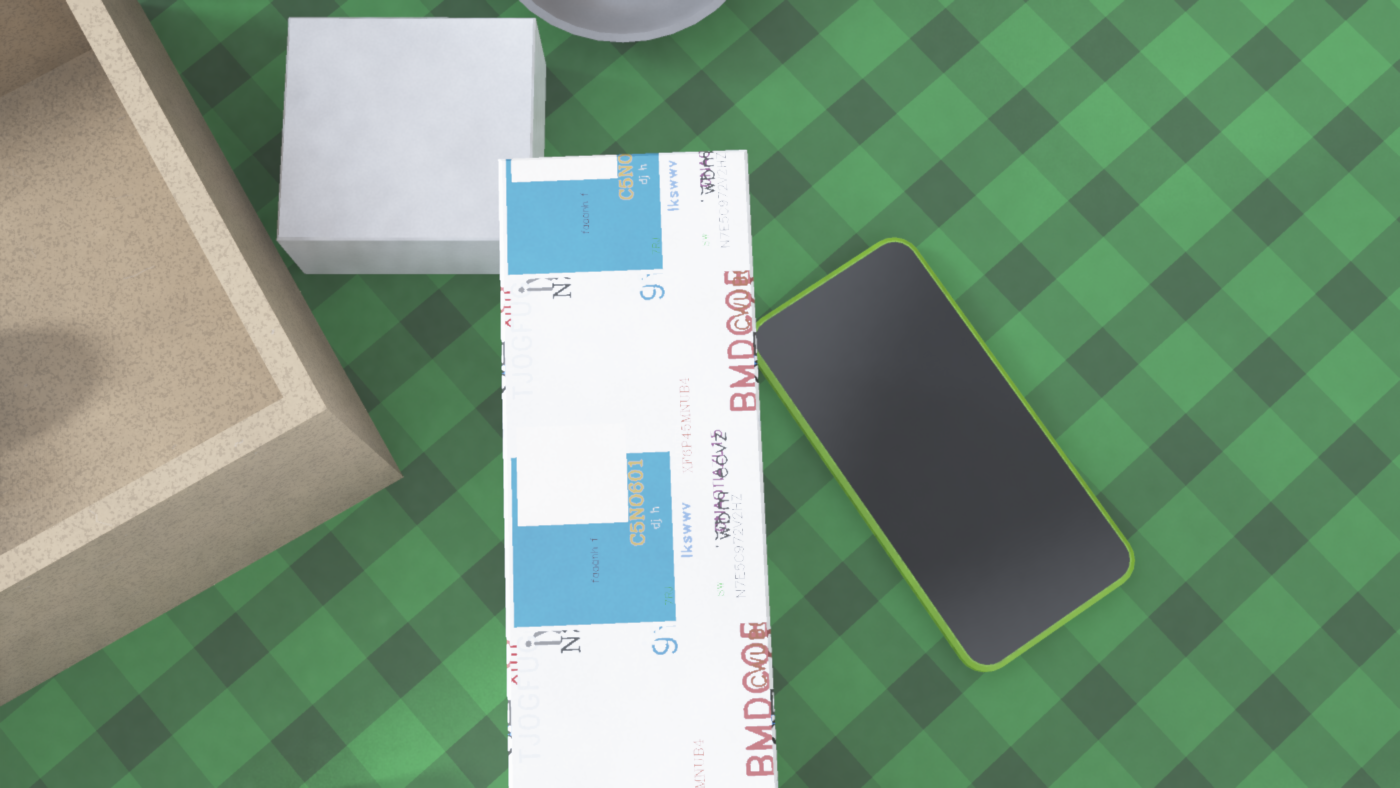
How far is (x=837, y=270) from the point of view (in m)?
0.573

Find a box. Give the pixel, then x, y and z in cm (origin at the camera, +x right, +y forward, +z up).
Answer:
(404, 140), at (-9.7, 54.6, 8.3)

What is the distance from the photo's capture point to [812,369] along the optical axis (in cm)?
56.5

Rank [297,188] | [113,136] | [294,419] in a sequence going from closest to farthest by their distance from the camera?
[294,419] < [297,188] < [113,136]

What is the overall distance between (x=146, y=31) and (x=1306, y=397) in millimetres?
414

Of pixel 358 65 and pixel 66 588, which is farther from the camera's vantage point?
pixel 358 65

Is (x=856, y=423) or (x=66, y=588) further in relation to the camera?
(x=856, y=423)

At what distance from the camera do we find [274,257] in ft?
1.820

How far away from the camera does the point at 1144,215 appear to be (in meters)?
0.585

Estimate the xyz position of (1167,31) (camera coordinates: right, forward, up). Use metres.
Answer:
(0.168, 0.599, 0.130)

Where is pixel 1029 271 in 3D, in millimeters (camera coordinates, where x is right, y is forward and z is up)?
(115, 581, 43)

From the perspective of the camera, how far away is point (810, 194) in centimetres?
58.6

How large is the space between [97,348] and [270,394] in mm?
62

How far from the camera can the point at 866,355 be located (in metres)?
0.566

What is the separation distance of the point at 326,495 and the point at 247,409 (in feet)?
0.186

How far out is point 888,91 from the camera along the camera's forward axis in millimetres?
594

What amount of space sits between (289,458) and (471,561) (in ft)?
0.341

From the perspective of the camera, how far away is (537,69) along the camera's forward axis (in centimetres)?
56.3
